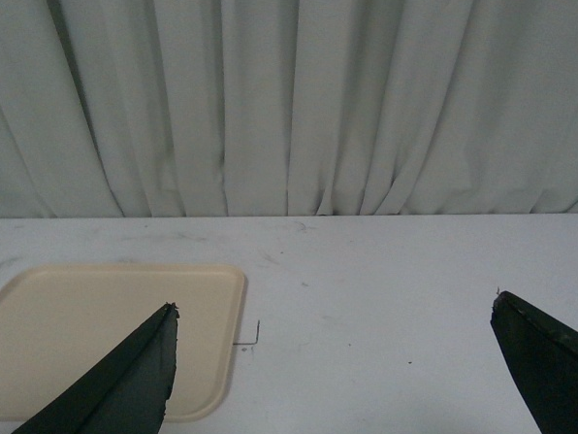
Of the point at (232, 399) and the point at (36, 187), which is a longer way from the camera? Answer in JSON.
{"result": "point at (36, 187)"}
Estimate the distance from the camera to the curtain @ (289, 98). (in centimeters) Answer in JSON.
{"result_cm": 52.8}
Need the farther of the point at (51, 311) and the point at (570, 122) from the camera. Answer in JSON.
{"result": "point at (570, 122)"}
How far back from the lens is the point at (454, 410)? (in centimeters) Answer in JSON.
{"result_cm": 35.4}
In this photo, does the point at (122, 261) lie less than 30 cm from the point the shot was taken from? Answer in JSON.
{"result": false}
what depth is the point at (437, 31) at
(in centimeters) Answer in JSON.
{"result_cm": 46.5}
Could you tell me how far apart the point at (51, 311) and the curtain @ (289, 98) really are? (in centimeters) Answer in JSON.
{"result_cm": 40.6}
